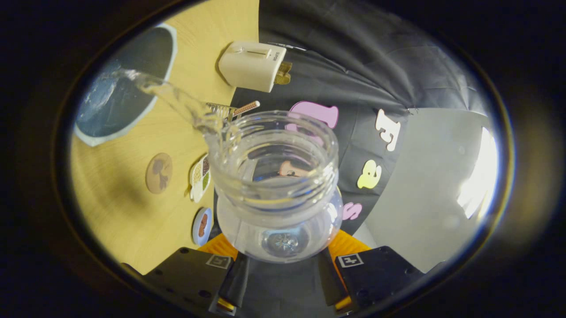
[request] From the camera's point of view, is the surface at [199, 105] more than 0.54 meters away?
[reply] No.
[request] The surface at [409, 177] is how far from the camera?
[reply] 1.047 meters.
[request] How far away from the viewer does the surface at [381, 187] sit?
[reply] 1.060 meters.
